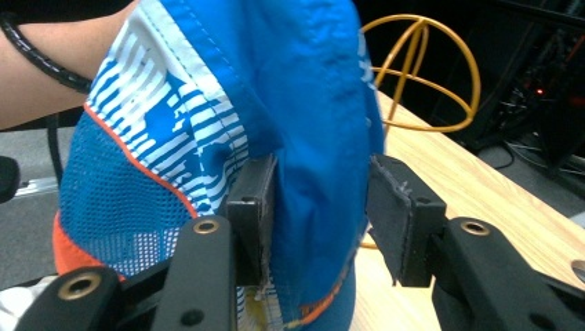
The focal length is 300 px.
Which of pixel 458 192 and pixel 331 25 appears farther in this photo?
pixel 458 192

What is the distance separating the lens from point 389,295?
1.103ft

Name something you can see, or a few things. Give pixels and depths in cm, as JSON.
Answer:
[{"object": "blue cloth", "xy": [207, 138], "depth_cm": 10.0}]

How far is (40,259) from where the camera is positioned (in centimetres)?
96.5

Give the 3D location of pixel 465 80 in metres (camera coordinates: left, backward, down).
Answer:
(-0.838, -1.438, -0.408)

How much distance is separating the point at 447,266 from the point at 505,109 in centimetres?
196.4

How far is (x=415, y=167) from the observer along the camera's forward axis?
536mm

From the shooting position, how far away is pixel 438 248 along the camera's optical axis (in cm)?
7.0

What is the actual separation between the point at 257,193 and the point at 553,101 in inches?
84.82

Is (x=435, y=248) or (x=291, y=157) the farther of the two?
(x=291, y=157)

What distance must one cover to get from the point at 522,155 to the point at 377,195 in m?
2.115

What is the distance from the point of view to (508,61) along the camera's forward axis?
4.147 feet

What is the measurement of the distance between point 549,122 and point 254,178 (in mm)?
2163

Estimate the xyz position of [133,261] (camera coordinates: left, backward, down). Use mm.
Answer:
(64, -119, 39)

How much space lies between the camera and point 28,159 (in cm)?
131.6

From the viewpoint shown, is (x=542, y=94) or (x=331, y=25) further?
(x=542, y=94)

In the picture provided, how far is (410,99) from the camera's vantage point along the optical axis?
1665 mm

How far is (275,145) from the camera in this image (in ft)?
0.357
